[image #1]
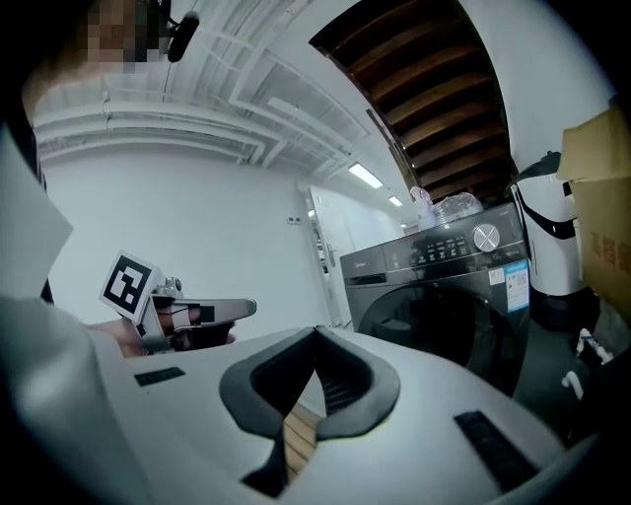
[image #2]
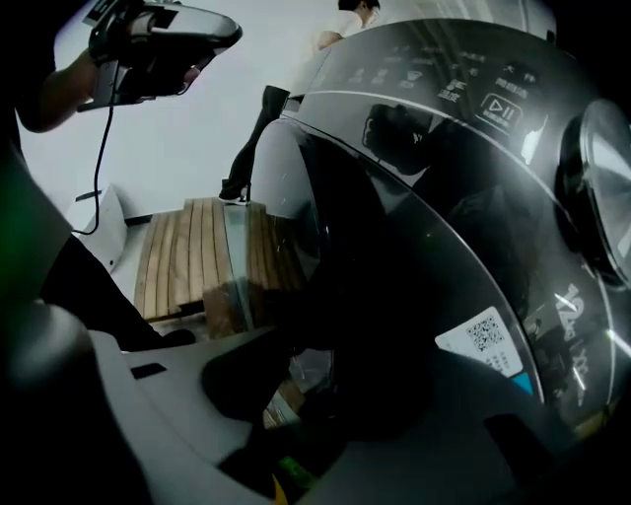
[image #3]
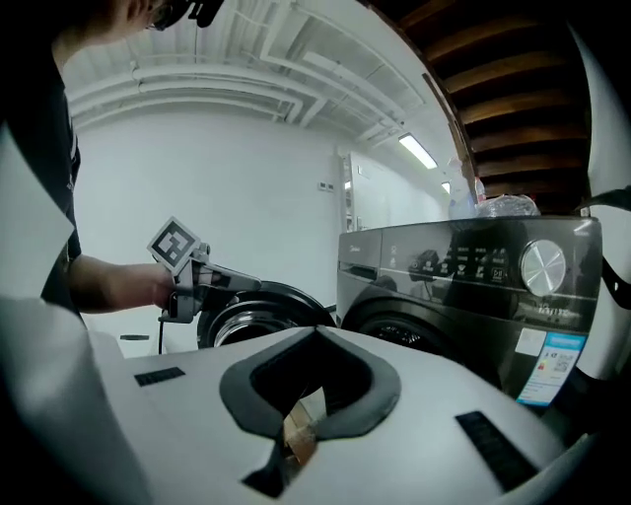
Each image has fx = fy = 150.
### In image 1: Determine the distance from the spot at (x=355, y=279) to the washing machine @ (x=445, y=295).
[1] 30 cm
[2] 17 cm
[1]

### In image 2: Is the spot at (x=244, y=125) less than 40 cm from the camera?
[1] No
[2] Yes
[1]

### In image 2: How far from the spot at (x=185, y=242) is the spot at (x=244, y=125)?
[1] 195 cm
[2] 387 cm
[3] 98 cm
[3]

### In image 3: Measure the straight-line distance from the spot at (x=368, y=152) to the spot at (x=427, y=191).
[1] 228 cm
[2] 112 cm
[1]

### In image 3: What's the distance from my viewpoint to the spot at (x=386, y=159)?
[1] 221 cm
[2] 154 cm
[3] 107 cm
[1]

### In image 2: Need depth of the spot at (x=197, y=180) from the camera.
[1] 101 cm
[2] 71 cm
[1]

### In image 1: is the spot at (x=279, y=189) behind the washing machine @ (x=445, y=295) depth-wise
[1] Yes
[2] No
[1]

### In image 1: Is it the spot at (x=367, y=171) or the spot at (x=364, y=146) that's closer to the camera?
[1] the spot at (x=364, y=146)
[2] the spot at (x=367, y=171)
[1]

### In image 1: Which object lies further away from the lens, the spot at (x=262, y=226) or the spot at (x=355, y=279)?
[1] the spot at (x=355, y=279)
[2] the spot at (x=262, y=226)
[2]

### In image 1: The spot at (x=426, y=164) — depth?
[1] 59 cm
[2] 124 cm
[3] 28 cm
[2]

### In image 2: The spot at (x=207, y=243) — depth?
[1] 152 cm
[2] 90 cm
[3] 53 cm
[2]

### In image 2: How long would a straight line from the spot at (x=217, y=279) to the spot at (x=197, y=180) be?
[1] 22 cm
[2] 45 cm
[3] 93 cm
[3]

